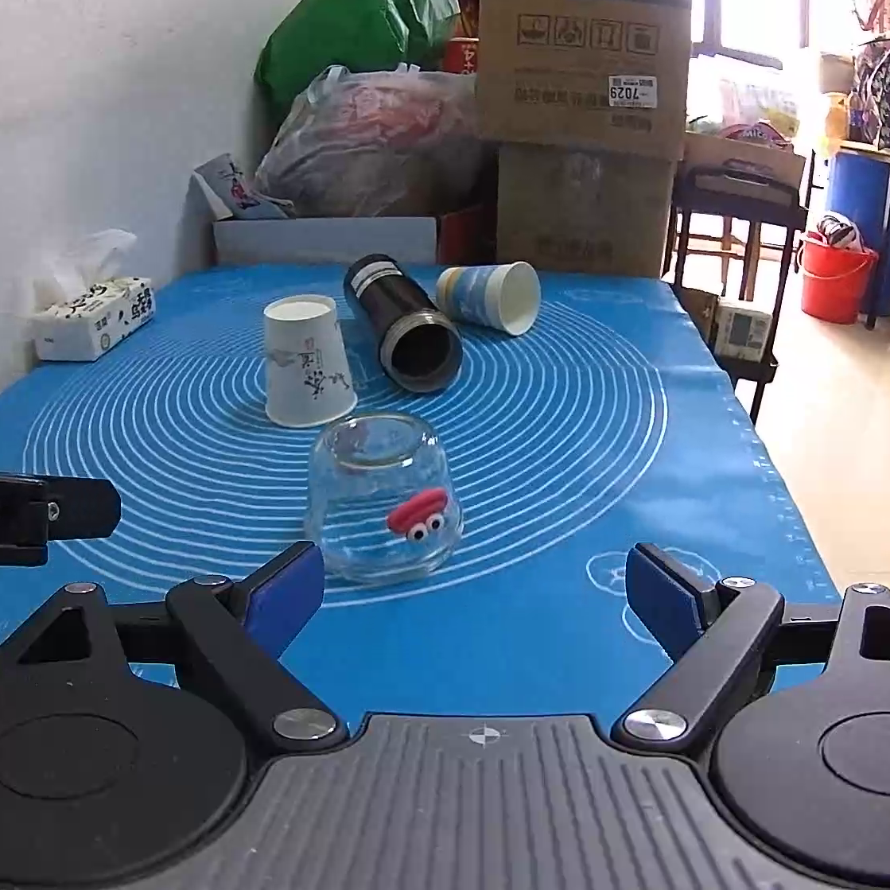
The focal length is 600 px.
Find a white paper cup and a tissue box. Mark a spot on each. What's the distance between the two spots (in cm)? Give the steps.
White paper cup: pixel (308, 367), depth ≈ 38.9 cm
Tissue box: pixel (73, 332), depth ≈ 48.7 cm
Gap across the image ≈ 29.7 cm
Depth gap = 48.7 − 38.9 = 9.8 cm
Total distance = √(gap across the image² + depth gap²) = √(29.7² + 9.8²) = 31.3 cm
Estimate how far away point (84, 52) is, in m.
0.48
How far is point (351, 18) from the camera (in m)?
0.78
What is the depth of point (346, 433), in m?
0.28
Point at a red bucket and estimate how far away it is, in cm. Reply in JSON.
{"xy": [833, 288], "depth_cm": 201.9}
